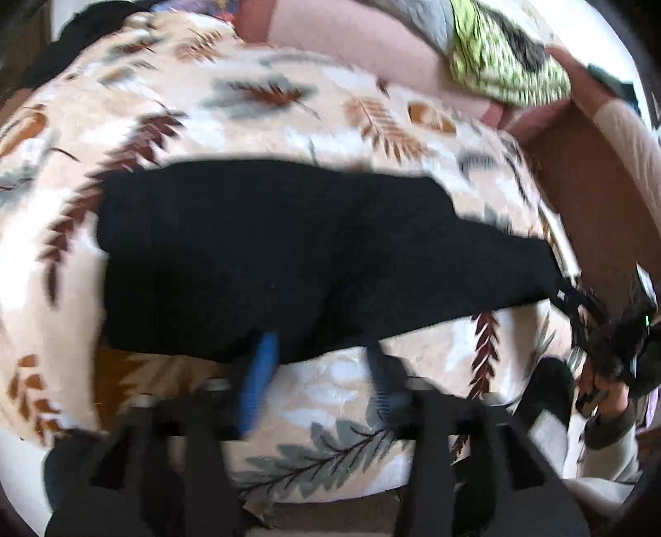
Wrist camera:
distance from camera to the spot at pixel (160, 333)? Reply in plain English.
The spot at pixel (160, 333) sits 12.2 cm from the camera.
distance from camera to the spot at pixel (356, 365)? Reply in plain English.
The spot at pixel (356, 365) sits 16.2 cm from the camera.
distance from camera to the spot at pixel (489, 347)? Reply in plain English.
The spot at pixel (489, 347) sits 21.2 cm from the camera.
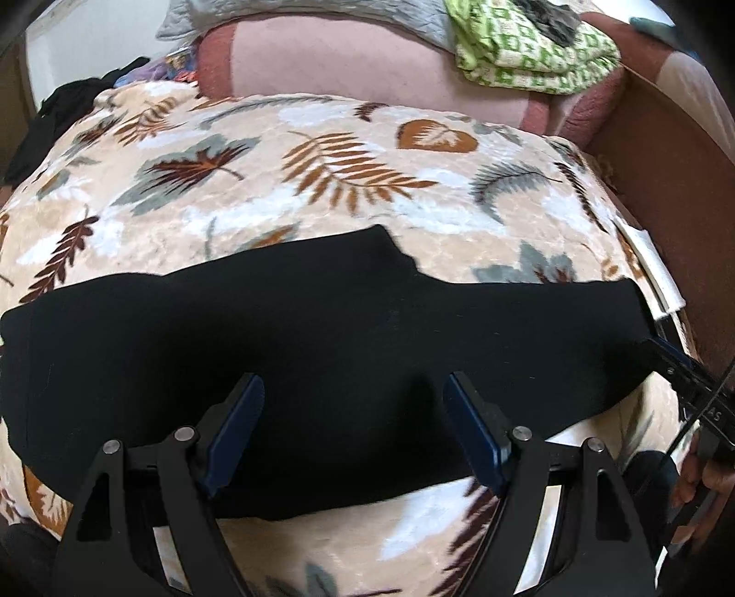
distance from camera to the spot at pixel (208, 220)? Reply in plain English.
The spot at pixel (208, 220) sits 20.1 cm from the camera.
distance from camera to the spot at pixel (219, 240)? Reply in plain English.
The spot at pixel (219, 240) sits 19.2 cm from the camera.
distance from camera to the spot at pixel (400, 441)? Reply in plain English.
The spot at pixel (400, 441) sits 12.2 cm from the camera.
